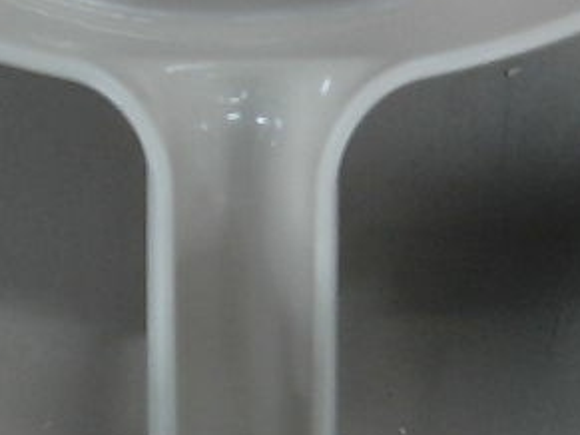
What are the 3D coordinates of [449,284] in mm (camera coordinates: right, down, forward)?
(38, 16, 227)

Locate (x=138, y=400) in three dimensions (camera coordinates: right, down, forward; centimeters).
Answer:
(-3.7, 4.5, 22.6)

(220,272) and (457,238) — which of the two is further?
(457,238)

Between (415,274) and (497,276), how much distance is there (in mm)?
19

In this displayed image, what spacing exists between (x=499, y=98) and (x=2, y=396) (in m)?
0.14

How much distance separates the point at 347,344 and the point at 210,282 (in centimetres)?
7.9

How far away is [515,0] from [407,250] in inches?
2.42

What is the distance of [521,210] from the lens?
0.740 ft

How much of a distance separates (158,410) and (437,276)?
98 millimetres

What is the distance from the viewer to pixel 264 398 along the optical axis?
0.16 m

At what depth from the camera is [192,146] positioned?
0.516 feet

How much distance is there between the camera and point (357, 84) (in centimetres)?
15.3

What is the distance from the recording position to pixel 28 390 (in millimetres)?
223

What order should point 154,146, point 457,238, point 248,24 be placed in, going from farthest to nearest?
point 457,238 → point 248,24 → point 154,146

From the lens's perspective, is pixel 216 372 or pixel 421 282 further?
pixel 421 282

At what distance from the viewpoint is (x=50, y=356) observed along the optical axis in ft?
0.73

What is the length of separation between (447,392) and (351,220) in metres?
0.05

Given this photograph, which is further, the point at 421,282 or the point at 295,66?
the point at 421,282

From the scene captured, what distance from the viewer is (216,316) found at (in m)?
0.16

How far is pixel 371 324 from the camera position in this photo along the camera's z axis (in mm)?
228

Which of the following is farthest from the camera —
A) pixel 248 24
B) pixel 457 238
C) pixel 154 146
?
pixel 457 238

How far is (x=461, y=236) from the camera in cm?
22.5

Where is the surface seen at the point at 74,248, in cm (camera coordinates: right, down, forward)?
(-5.1, 0.7, 21.7)
